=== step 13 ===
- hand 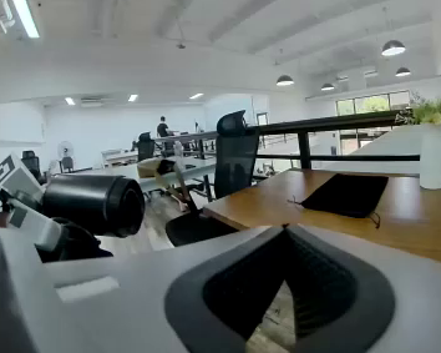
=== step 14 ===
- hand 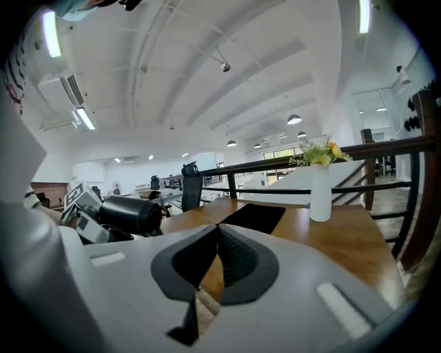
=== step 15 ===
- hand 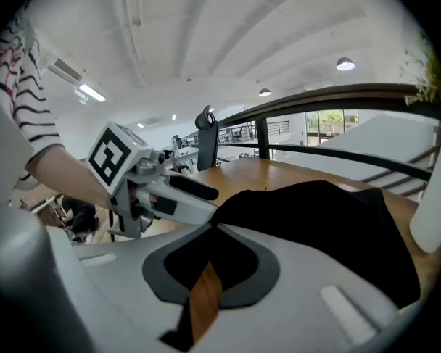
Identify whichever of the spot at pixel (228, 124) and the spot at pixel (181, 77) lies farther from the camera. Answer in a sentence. Out of the spot at pixel (228, 124) and the spot at pixel (181, 77), the one further from the camera is the spot at pixel (181, 77).
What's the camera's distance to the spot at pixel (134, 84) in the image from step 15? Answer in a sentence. The depth of the spot at pixel (134, 84) in the image from step 15 is 8.4 feet.
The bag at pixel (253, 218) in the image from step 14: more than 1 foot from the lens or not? yes
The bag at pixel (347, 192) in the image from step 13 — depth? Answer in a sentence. The distance from the camera to the bag at pixel (347, 192) in the image from step 13 is 2.2 feet.
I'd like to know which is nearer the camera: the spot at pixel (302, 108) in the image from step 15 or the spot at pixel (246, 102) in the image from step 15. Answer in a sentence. Between the spot at pixel (302, 108) in the image from step 15 and the spot at pixel (246, 102) in the image from step 15, the one more in the foreground is the spot at pixel (302, 108) in the image from step 15.
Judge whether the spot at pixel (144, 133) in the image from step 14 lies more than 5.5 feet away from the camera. yes
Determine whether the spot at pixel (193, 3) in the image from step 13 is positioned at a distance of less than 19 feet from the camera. yes
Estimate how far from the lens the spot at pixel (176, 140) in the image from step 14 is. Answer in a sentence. The range from the camera to the spot at pixel (176, 140) in the image from step 14 is 15.6 feet.
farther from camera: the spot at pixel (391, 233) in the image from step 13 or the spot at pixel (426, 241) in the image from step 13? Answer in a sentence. Of the two, the spot at pixel (391, 233) in the image from step 13 and the spot at pixel (426, 241) in the image from step 13, the farther is the spot at pixel (391, 233) in the image from step 13.
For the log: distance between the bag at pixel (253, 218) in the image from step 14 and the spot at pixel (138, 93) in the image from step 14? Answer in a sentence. distance from the bag at pixel (253, 218) in the image from step 14 to the spot at pixel (138, 93) in the image from step 14 is roughly 13.9 feet
